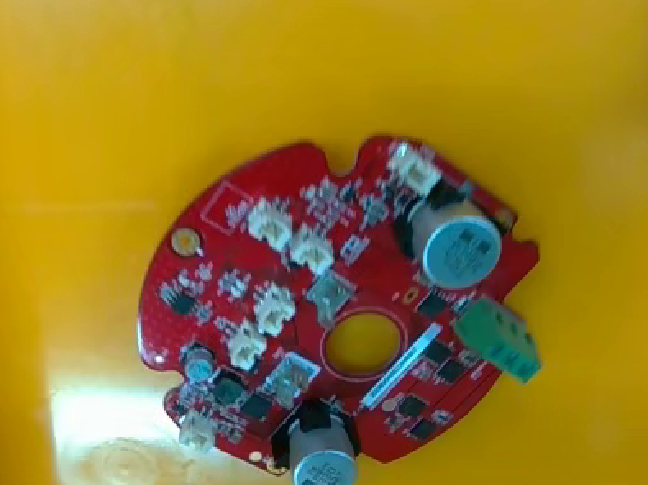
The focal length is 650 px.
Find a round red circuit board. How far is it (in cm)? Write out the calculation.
Pixel: (345, 310)
Edges: (164, 409), (499, 202)
Apparent span = √((499 − 164)² + (409 − 202)²) = 394 px
Real span ≈ 10.0 cm
Distance from the camera = focal length × real span ÷ apparent span = 650 × 10.0 ÷ 394 = 16.5 cm
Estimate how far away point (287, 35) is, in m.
0.14
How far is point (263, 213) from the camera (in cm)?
13.8
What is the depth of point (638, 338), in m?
0.16
